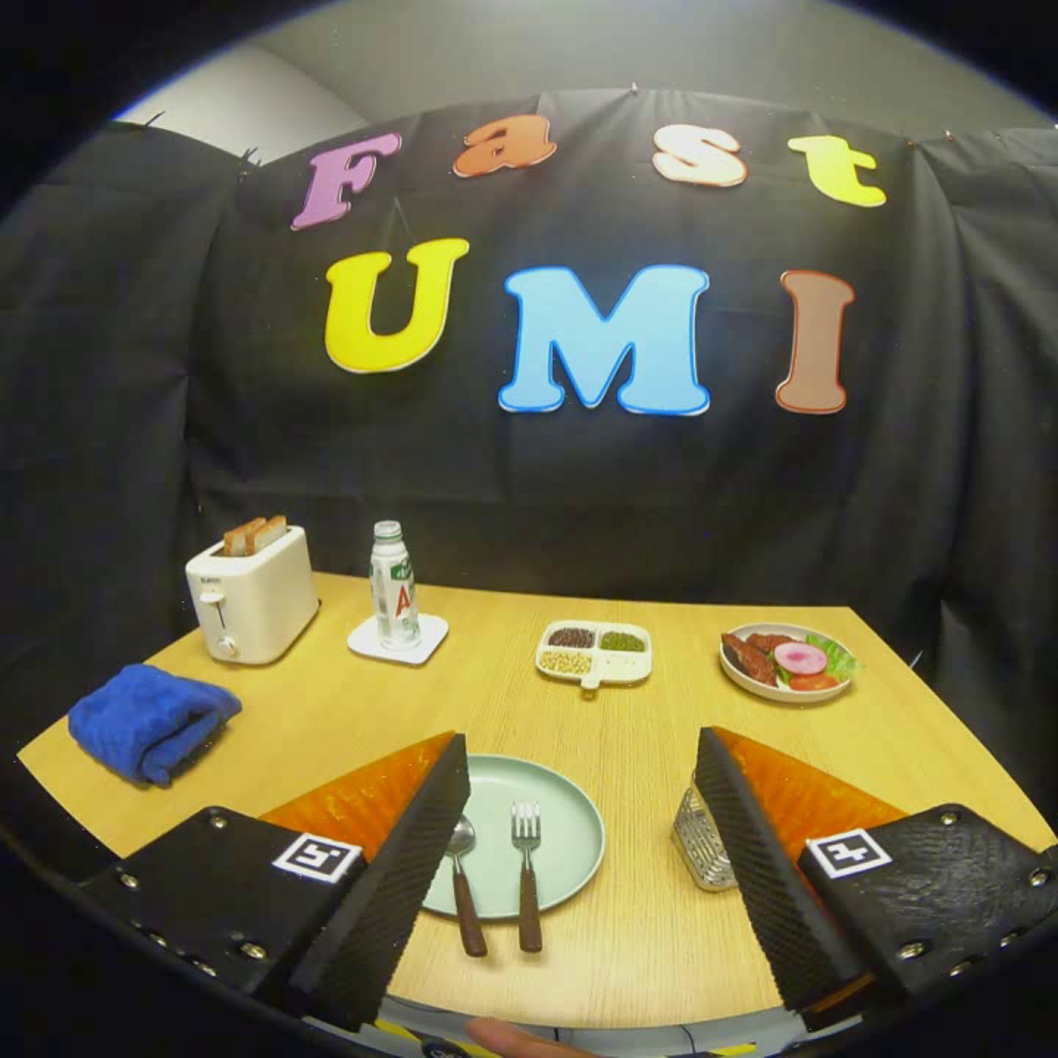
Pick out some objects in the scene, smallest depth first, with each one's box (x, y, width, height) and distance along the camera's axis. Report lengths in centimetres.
1. metal grater: [673, 786, 63, 106]; 30.5 cm
2. light green plate: [423, 754, 182, 166]; 32.5 cm
3. fork: [511, 802, 31, 150]; 36.4 cm
4. white toaster: [185, 525, 135, 139]; 54.2 cm
5. plate of food: [719, 623, 141, 81]; 62.2 cm
6. white bottle: [370, 520, 50, 131]; 62.4 cm
7. white divided food tray: [533, 620, 119, 71]; 63.0 cm
8. colorful letter: [498, 266, 212, 150]; 75.1 cm
9. colorful letter: [774, 270, 81, 144]; 75.2 cm
10. colorful letter: [325, 238, 144, 135]; 80.8 cm

